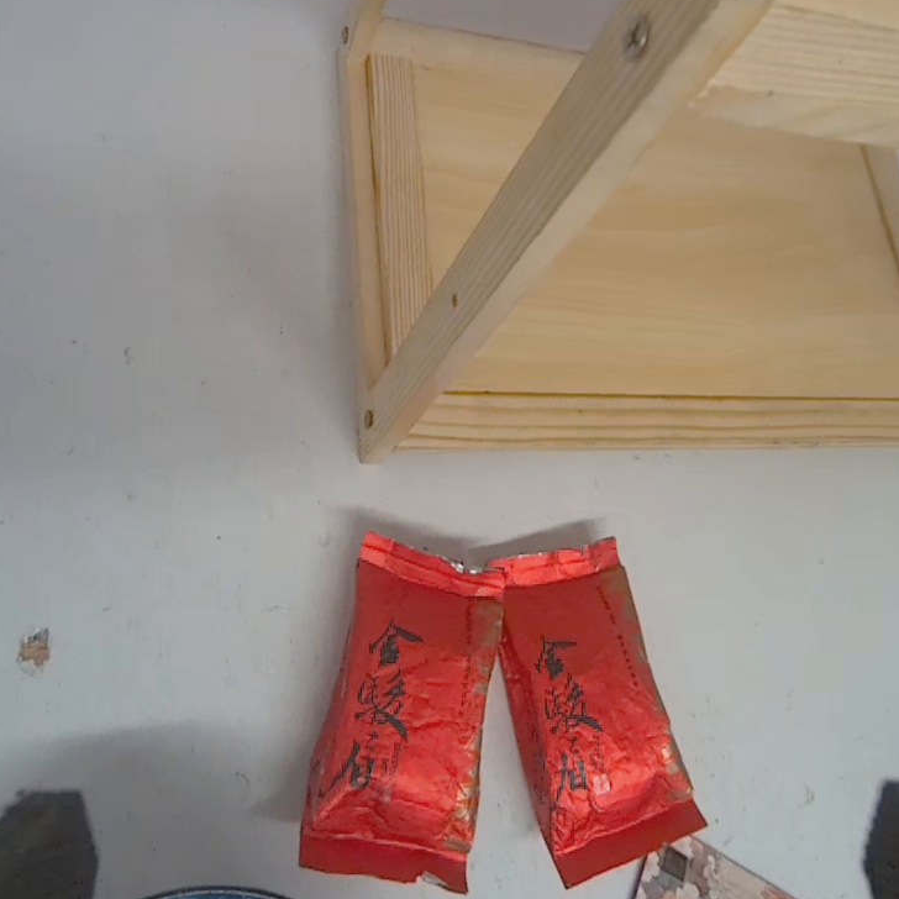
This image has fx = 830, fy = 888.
Could you tell me the width of the red pkt at pixel (595, 737), in millimetres?
Answer: ~52 mm
